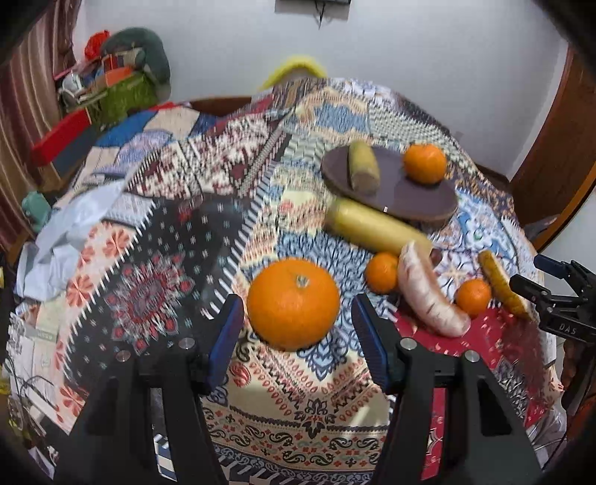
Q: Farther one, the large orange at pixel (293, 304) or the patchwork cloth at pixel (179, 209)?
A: the patchwork cloth
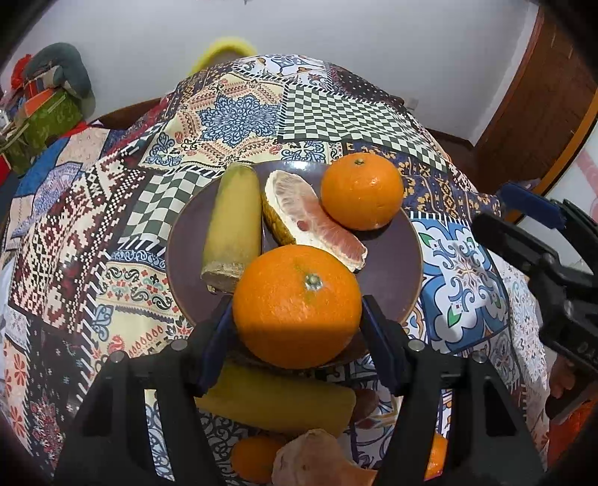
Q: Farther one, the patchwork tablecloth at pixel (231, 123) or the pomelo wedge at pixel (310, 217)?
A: the patchwork tablecloth
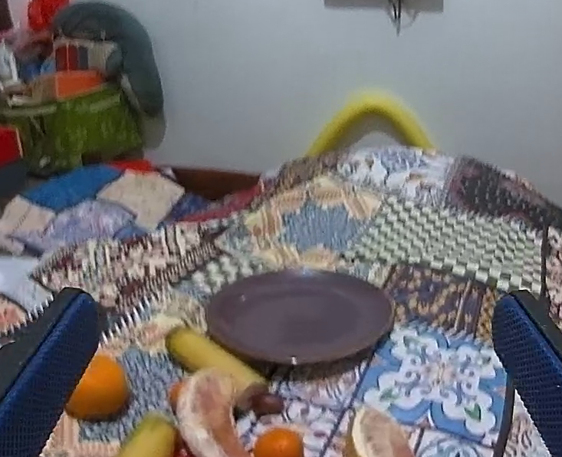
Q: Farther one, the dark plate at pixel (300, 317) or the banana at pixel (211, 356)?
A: the dark plate
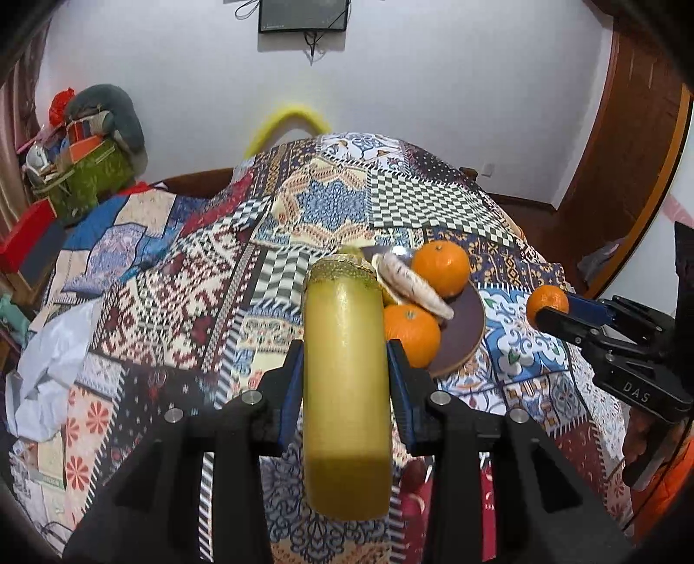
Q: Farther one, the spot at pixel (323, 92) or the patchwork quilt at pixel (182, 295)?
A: the spot at pixel (323, 92)
